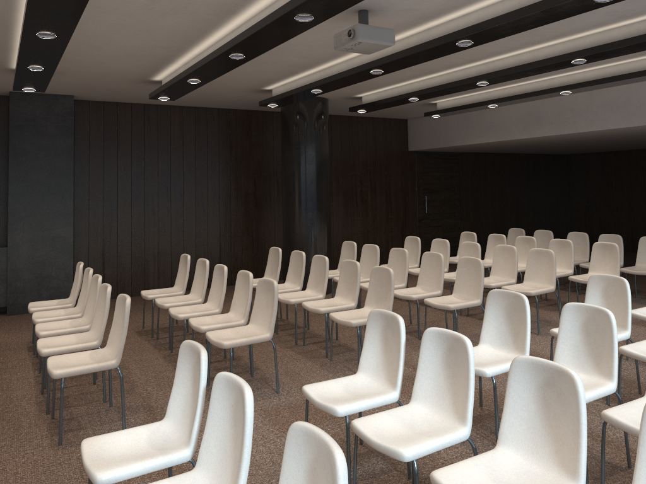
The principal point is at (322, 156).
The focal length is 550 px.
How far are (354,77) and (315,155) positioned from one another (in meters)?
2.75

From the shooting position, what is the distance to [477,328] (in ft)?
21.3

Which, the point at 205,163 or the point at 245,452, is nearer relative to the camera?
the point at 245,452

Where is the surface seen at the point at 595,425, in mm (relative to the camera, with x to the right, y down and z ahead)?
(1891, 1861, 3831)

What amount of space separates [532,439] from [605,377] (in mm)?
1208

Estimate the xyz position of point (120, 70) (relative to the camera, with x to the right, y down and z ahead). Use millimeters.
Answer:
(-2436, -1042, 6660)

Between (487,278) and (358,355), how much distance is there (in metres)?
2.89

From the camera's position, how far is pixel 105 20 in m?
4.73

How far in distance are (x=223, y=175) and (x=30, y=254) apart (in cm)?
327

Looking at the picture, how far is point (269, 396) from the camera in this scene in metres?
4.48

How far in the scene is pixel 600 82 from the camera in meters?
6.97

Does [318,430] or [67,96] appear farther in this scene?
[67,96]

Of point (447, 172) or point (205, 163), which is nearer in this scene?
point (205, 163)

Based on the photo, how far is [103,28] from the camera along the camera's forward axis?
4.95 meters

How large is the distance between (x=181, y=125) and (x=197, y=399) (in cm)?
730

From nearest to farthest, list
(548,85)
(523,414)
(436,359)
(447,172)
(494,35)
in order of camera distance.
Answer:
(523,414) < (436,359) < (494,35) < (548,85) < (447,172)

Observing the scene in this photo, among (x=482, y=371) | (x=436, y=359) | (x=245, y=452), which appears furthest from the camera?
(x=482, y=371)

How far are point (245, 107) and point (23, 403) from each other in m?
6.20

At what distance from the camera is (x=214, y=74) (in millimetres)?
5926

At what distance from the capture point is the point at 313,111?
8813 mm

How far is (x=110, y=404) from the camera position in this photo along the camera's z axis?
433 cm

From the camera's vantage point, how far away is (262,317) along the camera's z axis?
4844mm

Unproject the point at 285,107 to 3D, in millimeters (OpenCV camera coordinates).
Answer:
(-606, -796, 8928)
